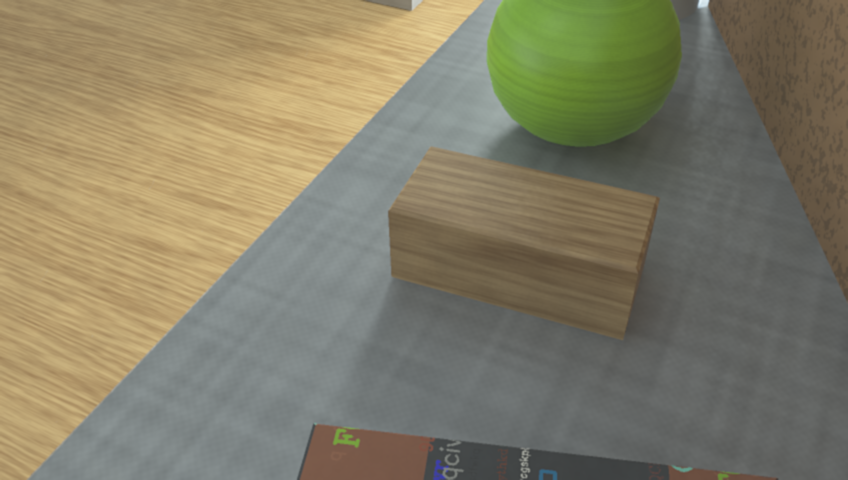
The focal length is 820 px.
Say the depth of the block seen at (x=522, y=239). 0.205m
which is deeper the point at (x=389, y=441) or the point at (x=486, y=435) the point at (x=486, y=435)
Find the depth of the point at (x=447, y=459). 0.149m
